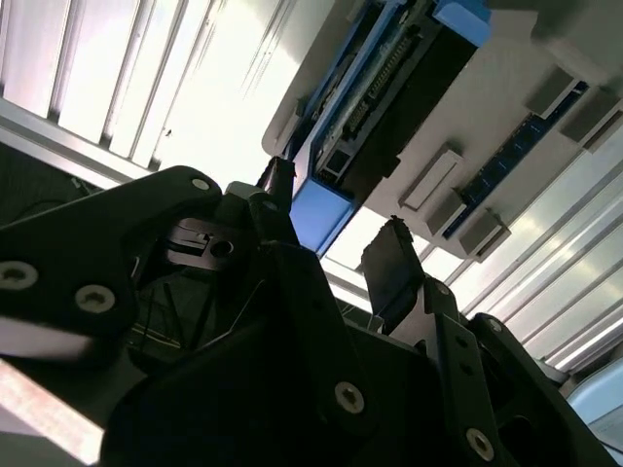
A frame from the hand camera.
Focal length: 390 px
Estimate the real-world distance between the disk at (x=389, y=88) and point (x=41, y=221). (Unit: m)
0.103
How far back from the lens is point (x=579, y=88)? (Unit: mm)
240
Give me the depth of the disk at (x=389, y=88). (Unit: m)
0.125
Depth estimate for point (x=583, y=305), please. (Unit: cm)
37.2
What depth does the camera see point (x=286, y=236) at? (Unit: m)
0.102
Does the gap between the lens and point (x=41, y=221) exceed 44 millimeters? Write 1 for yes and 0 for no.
1
